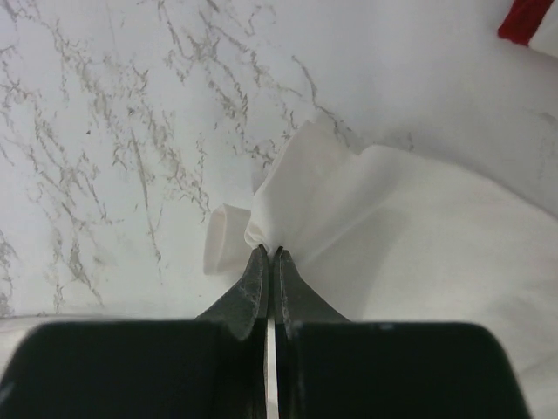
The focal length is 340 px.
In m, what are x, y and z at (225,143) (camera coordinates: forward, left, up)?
(0.199, 0.030, 0.039)

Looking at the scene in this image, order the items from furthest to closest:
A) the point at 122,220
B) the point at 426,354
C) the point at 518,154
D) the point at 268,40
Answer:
the point at 122,220 > the point at 268,40 > the point at 518,154 > the point at 426,354

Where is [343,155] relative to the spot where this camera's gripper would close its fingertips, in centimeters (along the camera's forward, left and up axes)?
(2.8, -3.6, 4.9)

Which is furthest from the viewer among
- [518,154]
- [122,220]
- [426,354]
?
[122,220]

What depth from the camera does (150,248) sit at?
22.7 cm

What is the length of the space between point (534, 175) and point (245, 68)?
154mm

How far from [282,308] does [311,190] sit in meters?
0.096

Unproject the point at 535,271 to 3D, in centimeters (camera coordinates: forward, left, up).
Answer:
(16.2, -12.4, -2.9)

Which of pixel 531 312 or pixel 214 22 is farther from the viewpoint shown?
pixel 214 22

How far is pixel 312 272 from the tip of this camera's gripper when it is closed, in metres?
0.047

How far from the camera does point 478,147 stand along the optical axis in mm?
162

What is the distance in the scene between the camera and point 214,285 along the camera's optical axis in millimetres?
217

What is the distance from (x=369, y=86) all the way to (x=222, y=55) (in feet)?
0.272

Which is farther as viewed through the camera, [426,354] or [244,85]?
[244,85]

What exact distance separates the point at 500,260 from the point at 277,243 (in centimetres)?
11.1

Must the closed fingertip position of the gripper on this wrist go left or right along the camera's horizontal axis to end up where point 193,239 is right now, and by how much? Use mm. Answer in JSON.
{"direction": "left", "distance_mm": 51}

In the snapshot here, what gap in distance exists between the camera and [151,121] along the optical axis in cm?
21.0

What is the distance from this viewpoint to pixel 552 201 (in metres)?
0.158

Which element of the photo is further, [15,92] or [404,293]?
[15,92]

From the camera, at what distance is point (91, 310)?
25.2cm

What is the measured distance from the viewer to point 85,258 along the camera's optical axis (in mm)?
245

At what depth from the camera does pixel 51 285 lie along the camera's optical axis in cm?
26.0

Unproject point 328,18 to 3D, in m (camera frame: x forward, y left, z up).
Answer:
(0.171, -0.026, 0.097)

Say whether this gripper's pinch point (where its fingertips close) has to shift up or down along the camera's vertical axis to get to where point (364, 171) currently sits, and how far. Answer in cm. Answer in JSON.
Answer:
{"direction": "up", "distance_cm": 4.0}

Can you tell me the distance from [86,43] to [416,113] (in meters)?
0.203

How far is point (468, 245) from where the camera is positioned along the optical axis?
0.169m

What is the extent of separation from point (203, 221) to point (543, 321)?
0.188 metres
